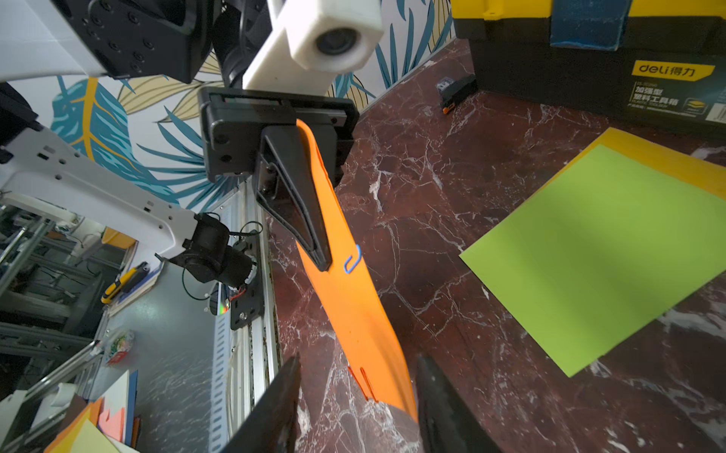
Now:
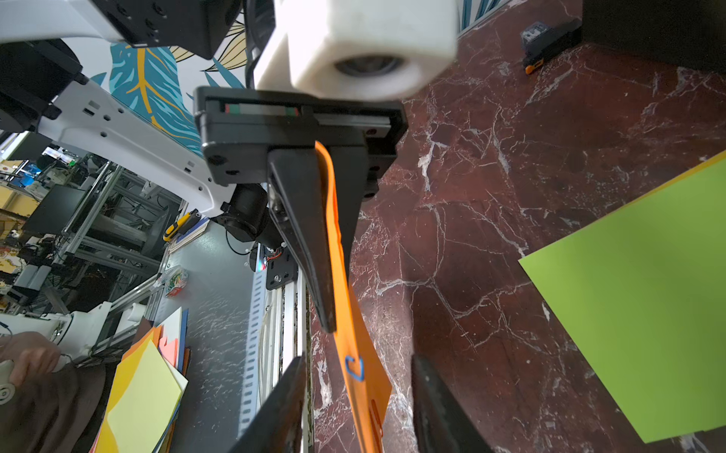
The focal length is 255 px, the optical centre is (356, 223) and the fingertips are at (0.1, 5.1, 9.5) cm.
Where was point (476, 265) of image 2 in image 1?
[427, 266]
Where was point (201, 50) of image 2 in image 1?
[182, 77]
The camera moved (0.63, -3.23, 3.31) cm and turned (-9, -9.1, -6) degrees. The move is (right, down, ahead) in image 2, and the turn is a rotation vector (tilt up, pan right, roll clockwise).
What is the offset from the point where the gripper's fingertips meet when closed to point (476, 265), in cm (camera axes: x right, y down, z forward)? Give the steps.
Same point in image 1: (427, 266)
Lens distortion: small
Corrected for the turn = (427, 266) rotated by (9, 9.1, 6) degrees = (468, 236)
Parallax in y = 236 − 265 = -29 px
Pixels from centre = 236 − 223 = 13 px
Depth = (focal length × move down − pixels from centre × move ahead) / parallax = (255 × (-3.23) − 13 × 3.31) / (-29) = (-823.65 − 43.03) / (-29) = -866.68 / (-29) = 29.9 cm
Right of the camera ≈ 14.1 cm
Down from the camera ≈ 4.6 cm
From the fingertips = (right, down, depth) − fingertips = (14.1, 4.6, 29.9) − (0.1, 5.1, 9.5) = (14.0, -0.5, 20.4) cm
Between the fingers? no
